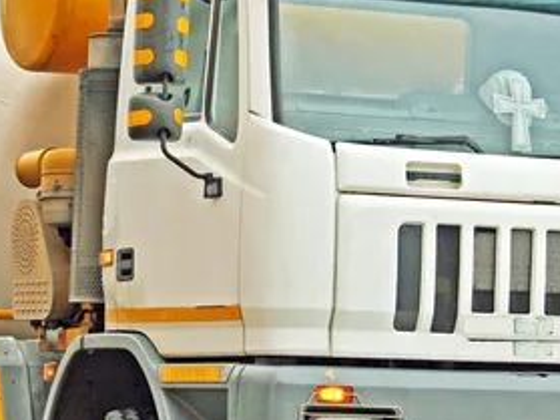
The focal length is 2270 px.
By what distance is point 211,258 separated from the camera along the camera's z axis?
8.26 meters

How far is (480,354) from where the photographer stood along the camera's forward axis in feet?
26.9

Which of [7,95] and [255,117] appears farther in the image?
[7,95]

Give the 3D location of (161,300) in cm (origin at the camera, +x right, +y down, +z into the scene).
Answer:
(-45, 34, 859)

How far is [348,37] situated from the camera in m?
8.32

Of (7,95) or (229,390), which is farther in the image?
(7,95)

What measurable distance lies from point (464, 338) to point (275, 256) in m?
0.76

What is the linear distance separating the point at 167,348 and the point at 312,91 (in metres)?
1.15

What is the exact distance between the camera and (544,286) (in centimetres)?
826

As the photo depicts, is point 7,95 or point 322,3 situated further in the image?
point 7,95

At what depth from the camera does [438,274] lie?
8.13 m

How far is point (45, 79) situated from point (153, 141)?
1738 mm

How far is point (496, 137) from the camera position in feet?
27.5

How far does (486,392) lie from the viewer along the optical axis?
26.5 ft

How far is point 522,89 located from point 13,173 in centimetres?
292

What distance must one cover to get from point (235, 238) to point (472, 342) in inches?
36.5

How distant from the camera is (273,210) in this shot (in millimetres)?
7950

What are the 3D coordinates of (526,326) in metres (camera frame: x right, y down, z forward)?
(0.89, 0.42, 8.23)

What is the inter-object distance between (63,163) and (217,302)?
5.67ft

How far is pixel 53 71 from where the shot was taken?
10.1 meters

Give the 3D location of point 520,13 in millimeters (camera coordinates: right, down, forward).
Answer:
(915, -748, 8650)
